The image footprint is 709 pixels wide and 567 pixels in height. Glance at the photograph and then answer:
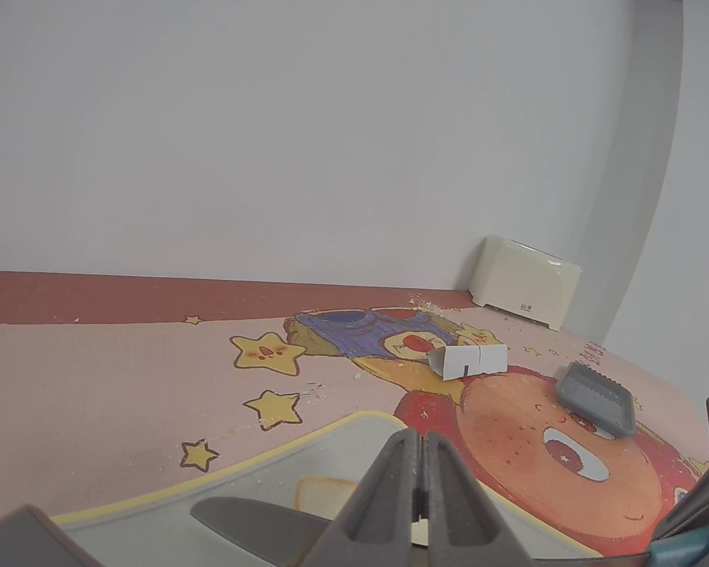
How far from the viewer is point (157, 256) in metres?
0.295

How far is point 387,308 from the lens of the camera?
413 mm

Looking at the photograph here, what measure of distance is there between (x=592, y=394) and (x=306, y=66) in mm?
549

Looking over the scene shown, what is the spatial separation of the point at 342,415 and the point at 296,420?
32mm

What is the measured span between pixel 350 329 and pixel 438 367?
4.15 inches

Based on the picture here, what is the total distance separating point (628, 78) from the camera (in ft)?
2.335

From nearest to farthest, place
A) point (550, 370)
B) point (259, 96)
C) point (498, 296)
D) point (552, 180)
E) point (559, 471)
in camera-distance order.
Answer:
point (559, 471), point (259, 96), point (550, 370), point (498, 296), point (552, 180)

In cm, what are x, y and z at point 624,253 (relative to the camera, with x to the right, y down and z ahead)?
(104.4, -13.0, 79.9)

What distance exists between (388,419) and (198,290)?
0.792 feet

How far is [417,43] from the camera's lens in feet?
1.145

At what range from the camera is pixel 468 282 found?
2.138ft

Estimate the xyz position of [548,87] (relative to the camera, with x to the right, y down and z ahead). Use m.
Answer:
(0.464, -0.511, 0.525)

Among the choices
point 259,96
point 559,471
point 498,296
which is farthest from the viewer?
point 498,296

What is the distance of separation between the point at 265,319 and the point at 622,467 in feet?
1.205

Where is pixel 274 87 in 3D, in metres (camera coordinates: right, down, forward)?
(-0.100, -0.223, 0.292)

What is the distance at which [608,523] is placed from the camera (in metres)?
0.100

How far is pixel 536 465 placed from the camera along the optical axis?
6.18 inches

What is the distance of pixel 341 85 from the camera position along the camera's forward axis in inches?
12.97

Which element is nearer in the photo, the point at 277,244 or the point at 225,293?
the point at 225,293

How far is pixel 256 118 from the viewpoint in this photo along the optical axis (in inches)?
11.72

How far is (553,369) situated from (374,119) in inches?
17.45

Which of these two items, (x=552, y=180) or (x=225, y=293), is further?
(x=552, y=180)

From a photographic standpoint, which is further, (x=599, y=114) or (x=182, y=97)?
(x=599, y=114)
